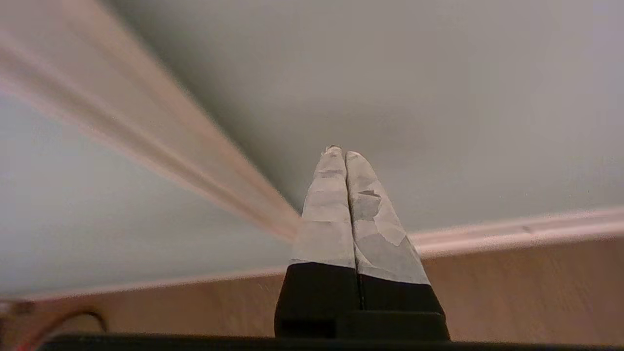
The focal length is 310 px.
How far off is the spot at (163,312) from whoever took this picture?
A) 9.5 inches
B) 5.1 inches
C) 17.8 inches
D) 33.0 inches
D)

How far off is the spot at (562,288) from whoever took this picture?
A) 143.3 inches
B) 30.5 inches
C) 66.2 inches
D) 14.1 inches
B)

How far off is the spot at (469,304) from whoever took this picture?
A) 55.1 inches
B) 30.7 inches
B)

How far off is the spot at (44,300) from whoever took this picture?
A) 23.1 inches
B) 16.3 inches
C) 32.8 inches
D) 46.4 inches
C)

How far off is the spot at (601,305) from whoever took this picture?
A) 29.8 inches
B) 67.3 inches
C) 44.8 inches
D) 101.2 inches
A)

